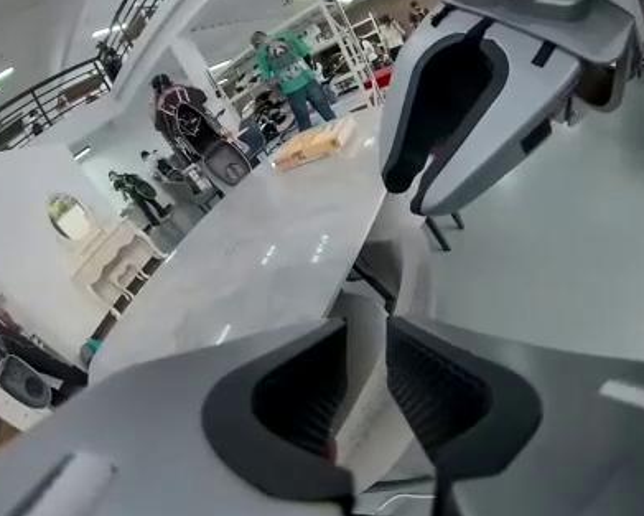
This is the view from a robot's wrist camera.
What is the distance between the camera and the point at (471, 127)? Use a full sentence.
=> In this image, the depth of the point at (471, 127) is roughly 8.1 centimetres.
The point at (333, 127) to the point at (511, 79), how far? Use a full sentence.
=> Between the point at (333, 127) and the point at (511, 79), the distance is 65.7 centimetres.
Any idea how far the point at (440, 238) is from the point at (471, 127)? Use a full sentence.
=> The actual distance between the point at (440, 238) and the point at (471, 127) is close to 107.4 centimetres.
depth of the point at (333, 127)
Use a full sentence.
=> From the viewpoint of this photo, the point at (333, 127) is 64.5 centimetres away.
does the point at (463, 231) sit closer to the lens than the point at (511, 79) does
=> No
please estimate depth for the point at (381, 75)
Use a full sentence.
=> The depth of the point at (381, 75) is 252.6 centimetres.
